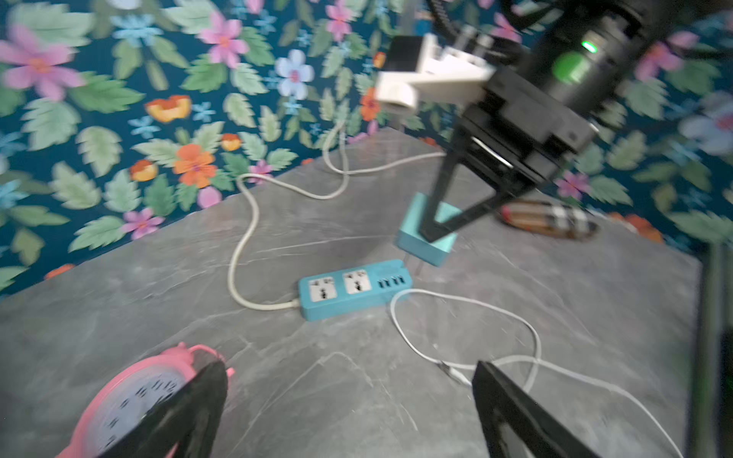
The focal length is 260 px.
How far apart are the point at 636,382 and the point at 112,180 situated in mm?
780

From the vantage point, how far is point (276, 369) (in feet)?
1.015

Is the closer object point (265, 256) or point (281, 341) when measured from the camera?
point (281, 341)

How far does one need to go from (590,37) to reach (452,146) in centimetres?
8.7

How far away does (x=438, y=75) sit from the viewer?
0.562 ft

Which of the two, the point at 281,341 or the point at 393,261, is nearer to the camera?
the point at 281,341

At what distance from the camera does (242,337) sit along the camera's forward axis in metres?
0.336

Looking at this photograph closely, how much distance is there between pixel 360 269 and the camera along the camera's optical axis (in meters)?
0.381

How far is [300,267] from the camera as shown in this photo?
420mm

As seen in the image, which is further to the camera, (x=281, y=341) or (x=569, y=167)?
(x=569, y=167)

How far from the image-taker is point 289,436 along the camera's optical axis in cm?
26.4

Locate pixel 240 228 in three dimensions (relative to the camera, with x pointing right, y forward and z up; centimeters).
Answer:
(-21.4, 48.5, 0.3)

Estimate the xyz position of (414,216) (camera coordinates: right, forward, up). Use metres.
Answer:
(0.048, 0.204, 0.010)

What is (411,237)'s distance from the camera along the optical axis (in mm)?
198

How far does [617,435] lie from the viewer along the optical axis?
26.8cm

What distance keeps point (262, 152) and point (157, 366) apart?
16.95 inches

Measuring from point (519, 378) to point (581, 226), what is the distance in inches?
12.54
